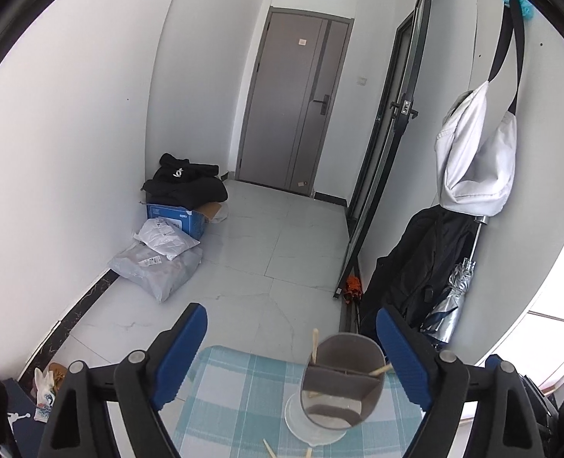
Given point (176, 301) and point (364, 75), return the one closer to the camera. point (176, 301)
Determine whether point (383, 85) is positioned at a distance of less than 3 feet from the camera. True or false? false
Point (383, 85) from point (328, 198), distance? about 4.5 feet
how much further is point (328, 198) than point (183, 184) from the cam about 4.6 feet
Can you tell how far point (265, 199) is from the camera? about 7.4 feet
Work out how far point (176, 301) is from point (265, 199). about 4.8 feet
